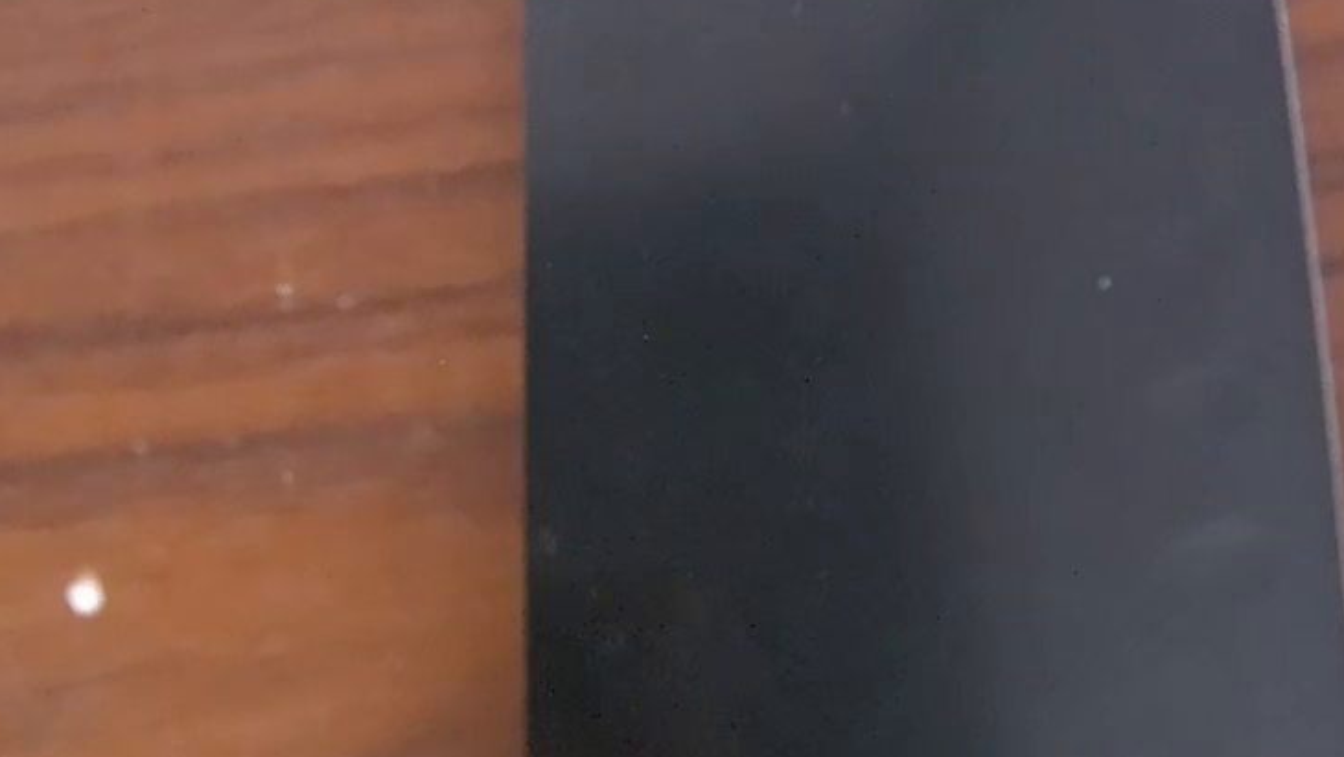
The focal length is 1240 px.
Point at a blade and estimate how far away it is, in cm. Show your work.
Position in the image: (945, 627)
Edges: (528, 121), (1292, 114)
Size in pixels = sqrt((1292 - 528)^2 + (121 - 114)^2) = 764 px
True size ≈ 6.7 cm
Distance from the camera = focal length * true size / size in pixels = 1240 * 6.7 / 764 = 10.9 cm
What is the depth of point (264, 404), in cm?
10.9
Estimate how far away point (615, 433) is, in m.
0.10
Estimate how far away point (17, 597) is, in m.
0.11
